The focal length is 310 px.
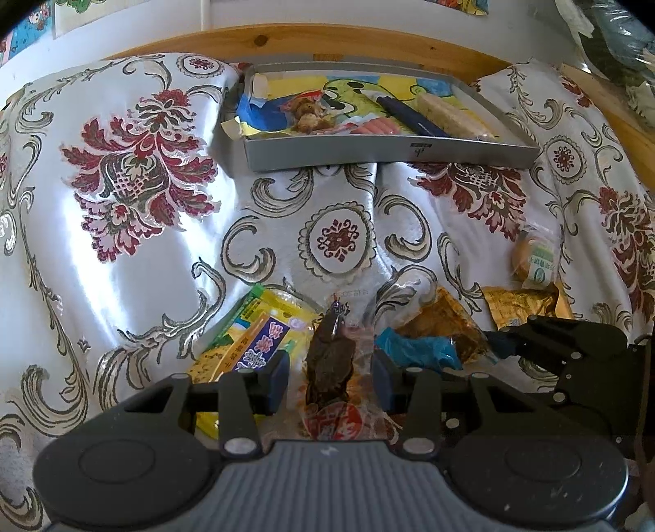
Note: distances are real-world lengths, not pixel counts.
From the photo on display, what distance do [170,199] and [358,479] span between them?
24.0cm

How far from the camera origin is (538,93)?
1.057 ft

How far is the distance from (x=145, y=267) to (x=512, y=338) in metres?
0.265

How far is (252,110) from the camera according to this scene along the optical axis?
0.292m

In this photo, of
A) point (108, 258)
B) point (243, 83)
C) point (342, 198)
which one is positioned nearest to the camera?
point (108, 258)

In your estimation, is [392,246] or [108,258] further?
[392,246]

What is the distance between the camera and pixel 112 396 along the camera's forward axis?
0.413ft

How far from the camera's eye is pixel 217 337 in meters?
0.182

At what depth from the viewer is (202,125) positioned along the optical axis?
250mm

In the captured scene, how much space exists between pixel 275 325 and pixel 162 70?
31.3 cm

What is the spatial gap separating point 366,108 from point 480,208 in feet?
0.679

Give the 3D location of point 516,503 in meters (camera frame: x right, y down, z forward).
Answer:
(0.034, 0.040, 0.037)

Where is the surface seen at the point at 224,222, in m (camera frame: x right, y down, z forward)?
(-0.092, -0.054, 0.248)

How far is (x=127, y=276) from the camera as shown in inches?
7.14

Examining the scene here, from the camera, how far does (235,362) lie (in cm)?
17.4

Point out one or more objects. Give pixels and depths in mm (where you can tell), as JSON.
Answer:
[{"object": "wooden rail", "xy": [368, 39], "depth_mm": 364}, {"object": "yellow packet", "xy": [254, 339], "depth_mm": 187}, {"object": "wrinkled cloth", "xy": [135, 184], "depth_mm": 206}, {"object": "dark brown snack", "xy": [329, 360]}, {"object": "grey tray", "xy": [389, 157], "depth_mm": 280}]

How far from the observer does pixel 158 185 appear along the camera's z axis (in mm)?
215

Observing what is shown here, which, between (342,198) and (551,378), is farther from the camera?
(342,198)
